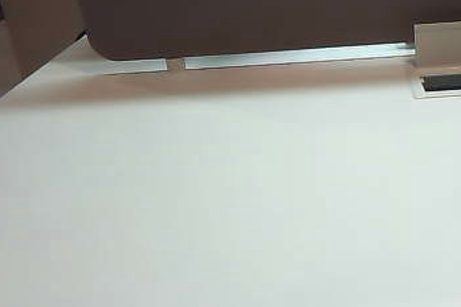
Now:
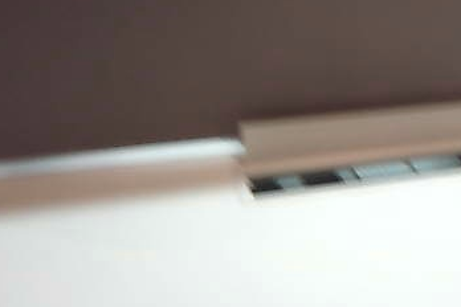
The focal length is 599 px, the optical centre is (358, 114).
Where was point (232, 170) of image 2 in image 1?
[404, 69]
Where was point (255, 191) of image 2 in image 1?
[427, 90]
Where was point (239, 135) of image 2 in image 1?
[411, 38]
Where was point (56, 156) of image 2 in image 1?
[243, 51]
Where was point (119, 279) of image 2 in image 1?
[300, 147]
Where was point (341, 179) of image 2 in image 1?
out of view
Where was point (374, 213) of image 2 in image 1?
out of view
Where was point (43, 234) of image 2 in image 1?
[232, 110]
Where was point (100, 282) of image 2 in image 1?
[283, 148]
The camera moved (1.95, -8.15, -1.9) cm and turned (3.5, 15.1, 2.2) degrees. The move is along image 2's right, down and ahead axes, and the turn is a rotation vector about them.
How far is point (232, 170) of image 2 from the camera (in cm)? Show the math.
Same point in image 1: (404, 69)
Lens distortion: small
Without the rotation = (404, 69) rotated by (-3.5, -15.1, -2.2) degrees = (244, 107)
Shift in y = 107 - 170 = -63 px
Pixels from centre = 107 - 114 = -7 px
Depth = (focal length * move down - pixels from centre * move ahead) / shift = (599 * (-8.15) - (-7) * (-1.9)) / (-63) = (-4881.85 - 13.3) / (-63) = -4895.15 / (-63) = 77.7 cm
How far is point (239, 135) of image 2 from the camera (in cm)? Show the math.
Same point in image 1: (411, 38)
Lens distortion: small
Without the rotation = (411, 38) rotated by (-3.5, -15.1, -2.2) degrees = (250, 76)
Shift in y = 76 - 135 = -59 px
Pixels from centre = 76 - 114 = -38 px
Depth = (focal length * move down - pixels from centre * move ahead) / shift = (599 * (-8.15) - (-38) * (-1.9)) / (-59) = (-4881.85 - 72.2) / (-59) = -4954.05 / (-59) = 84.0 cm
